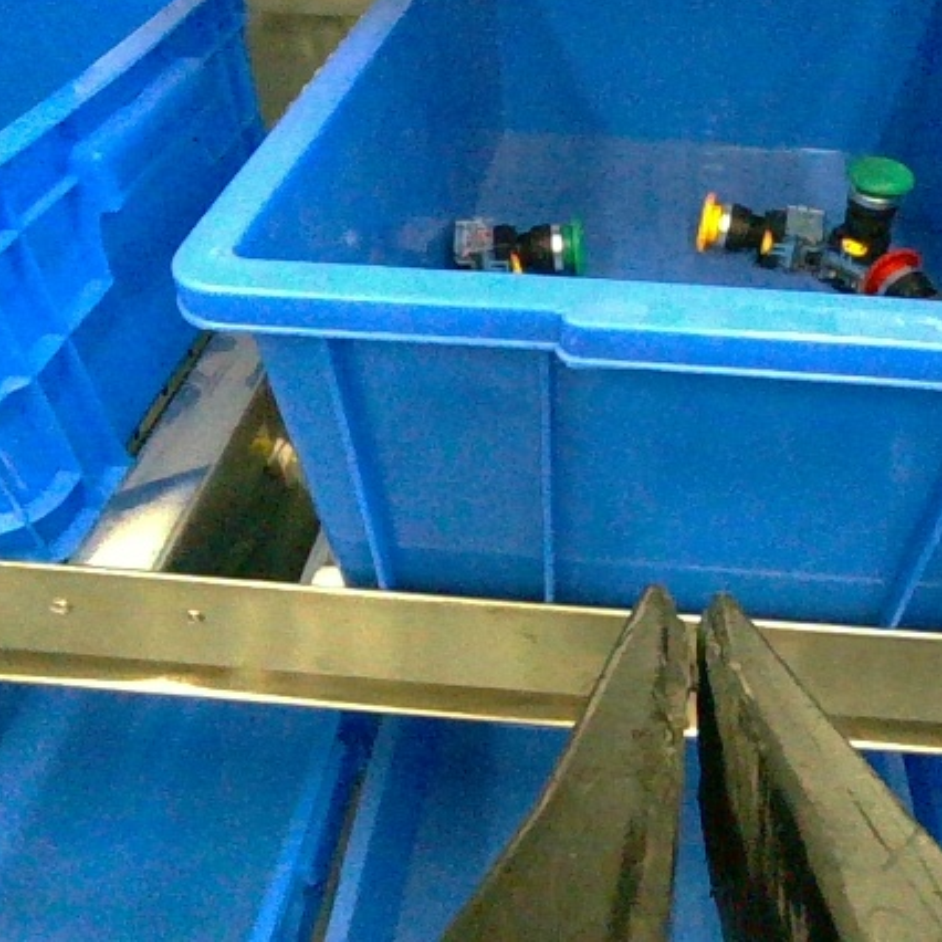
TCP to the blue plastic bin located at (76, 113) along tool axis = 289mm.
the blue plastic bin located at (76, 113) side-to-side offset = 221mm left.
